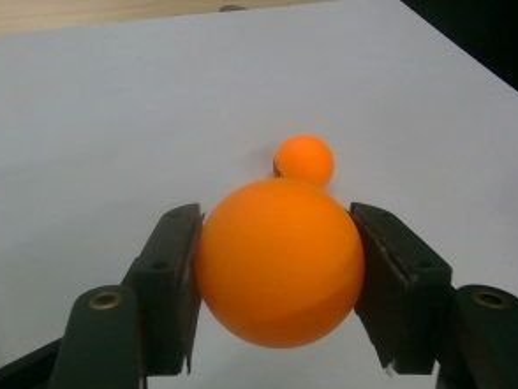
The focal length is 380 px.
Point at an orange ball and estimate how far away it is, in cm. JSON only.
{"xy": [303, 157], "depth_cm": 23.8}
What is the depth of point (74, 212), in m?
0.214
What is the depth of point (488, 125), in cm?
39.2
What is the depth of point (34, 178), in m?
0.219
